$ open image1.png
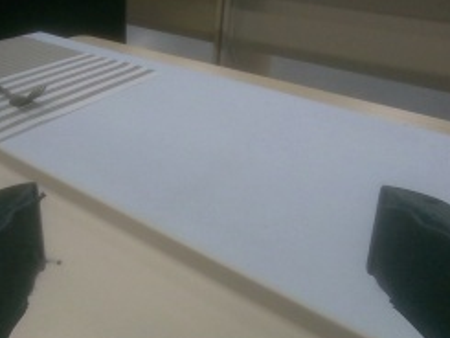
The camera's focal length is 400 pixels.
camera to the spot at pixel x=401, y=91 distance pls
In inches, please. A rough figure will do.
61 inches
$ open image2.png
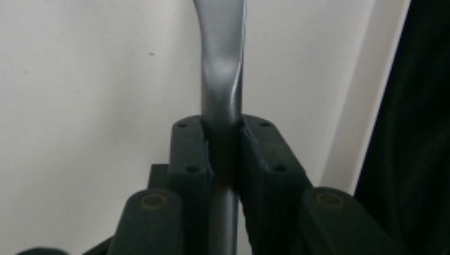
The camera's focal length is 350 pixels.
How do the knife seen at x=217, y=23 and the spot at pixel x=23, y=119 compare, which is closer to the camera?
the knife seen at x=217, y=23
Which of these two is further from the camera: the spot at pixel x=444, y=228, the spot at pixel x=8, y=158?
the spot at pixel x=444, y=228
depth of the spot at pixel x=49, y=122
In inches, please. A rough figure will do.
5 inches
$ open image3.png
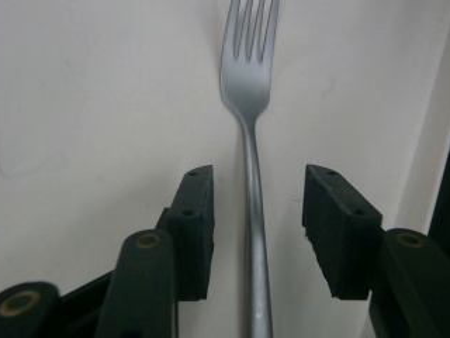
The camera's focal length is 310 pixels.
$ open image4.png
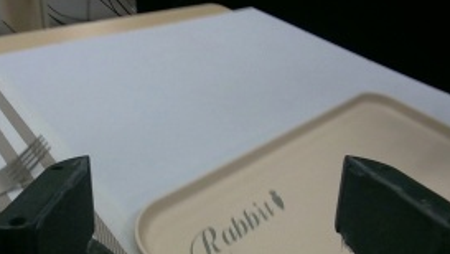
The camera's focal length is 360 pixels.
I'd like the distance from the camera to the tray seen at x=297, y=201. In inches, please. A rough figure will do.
12 inches
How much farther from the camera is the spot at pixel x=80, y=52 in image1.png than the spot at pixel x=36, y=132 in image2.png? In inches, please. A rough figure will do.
18 inches
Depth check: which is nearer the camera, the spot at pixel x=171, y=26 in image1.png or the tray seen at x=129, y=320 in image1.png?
the tray seen at x=129, y=320 in image1.png
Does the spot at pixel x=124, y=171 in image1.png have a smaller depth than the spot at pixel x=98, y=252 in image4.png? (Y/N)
N
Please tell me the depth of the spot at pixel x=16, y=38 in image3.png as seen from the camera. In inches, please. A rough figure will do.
5 inches
